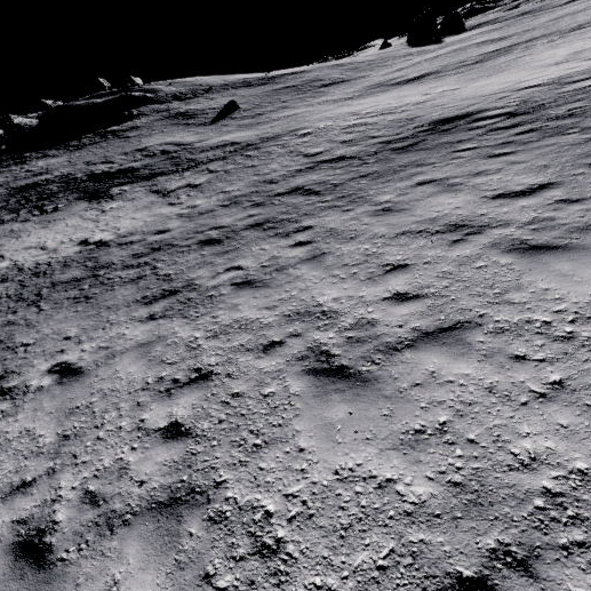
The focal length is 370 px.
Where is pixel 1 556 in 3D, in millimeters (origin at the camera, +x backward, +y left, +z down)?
(-4410, 3481, 3094)

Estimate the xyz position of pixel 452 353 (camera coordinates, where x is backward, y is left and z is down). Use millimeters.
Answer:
(-4756, -2062, 768)

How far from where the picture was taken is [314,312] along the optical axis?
6648mm

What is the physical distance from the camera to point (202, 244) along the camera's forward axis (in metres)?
12.2

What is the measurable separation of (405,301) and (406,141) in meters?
11.6

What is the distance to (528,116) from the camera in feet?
42.3

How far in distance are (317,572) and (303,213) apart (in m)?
9.87

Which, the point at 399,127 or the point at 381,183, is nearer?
the point at 381,183

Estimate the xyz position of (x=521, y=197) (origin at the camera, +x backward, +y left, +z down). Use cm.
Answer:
(-784, -492, -213)

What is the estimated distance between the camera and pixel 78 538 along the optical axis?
4259 millimetres

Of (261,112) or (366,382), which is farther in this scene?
(261,112)

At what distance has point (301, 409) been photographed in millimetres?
4797

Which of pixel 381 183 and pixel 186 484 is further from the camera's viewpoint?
pixel 381 183

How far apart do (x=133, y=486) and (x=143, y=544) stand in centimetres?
87

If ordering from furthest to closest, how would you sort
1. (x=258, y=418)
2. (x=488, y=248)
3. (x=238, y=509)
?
(x=488, y=248), (x=258, y=418), (x=238, y=509)

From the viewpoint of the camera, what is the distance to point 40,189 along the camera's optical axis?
95.7 feet

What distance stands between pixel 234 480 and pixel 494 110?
17.1 meters

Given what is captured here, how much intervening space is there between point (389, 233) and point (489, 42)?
4807 centimetres

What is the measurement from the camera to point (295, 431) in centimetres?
453

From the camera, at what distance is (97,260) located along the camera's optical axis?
46.4ft

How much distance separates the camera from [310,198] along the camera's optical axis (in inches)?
502

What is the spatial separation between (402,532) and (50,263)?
660 inches

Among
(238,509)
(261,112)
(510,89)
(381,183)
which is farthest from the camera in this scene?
(261,112)
